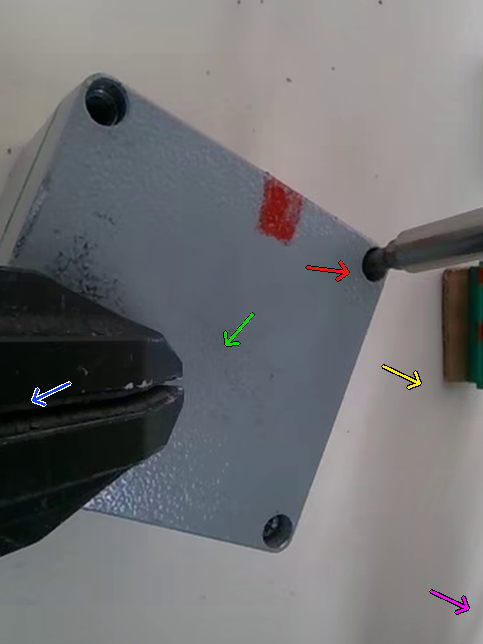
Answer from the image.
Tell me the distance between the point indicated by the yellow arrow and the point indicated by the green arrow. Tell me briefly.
133 mm or so.
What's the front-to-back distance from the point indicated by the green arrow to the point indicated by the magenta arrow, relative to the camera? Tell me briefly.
The point indicated by the magenta arrow sits 140 mm further back.
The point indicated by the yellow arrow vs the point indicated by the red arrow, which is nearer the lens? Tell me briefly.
the point indicated by the red arrow
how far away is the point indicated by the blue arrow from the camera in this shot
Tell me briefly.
Roughly 61 mm from the viewpoint.
